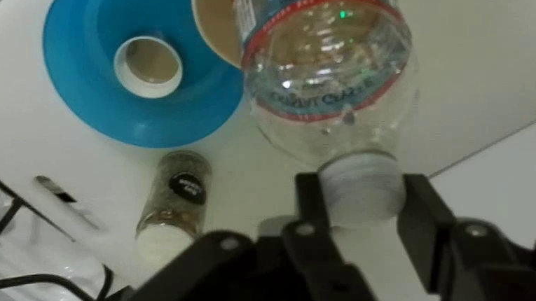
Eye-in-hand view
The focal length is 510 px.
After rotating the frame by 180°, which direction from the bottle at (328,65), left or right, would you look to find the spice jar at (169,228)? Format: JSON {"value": "right"}
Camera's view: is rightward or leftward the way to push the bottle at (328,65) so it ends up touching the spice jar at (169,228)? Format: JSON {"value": "leftward"}
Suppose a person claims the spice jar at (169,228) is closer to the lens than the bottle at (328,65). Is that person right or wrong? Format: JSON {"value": "wrong"}
